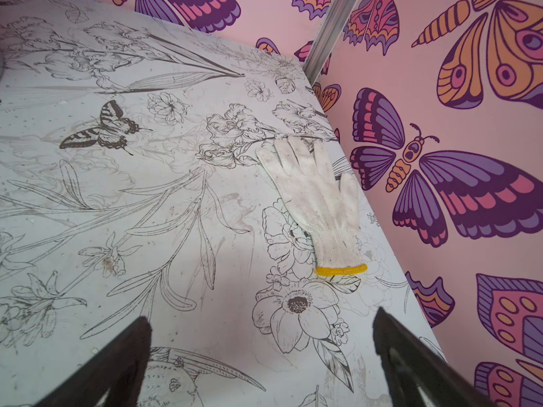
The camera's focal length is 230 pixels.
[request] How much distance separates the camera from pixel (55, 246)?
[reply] It's 183 mm away.
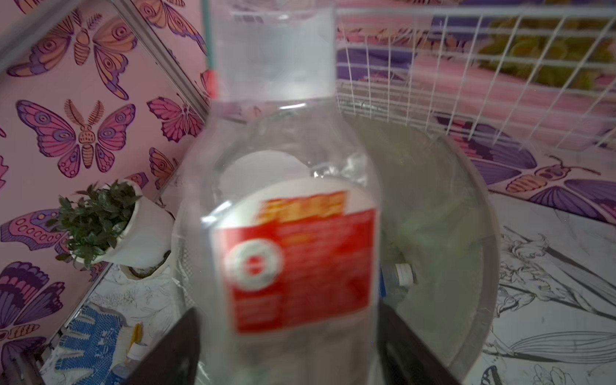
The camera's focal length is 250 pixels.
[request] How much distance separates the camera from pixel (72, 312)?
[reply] It's 622 mm away.
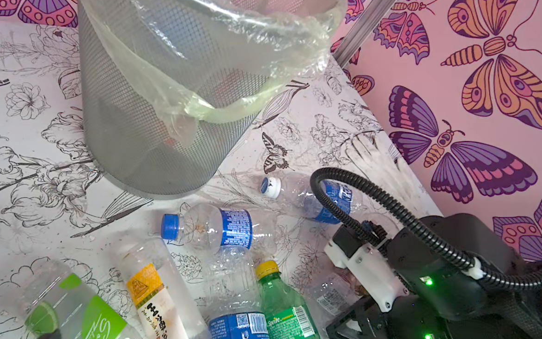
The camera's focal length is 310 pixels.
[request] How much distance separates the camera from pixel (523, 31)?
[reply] It's 662 mm away.
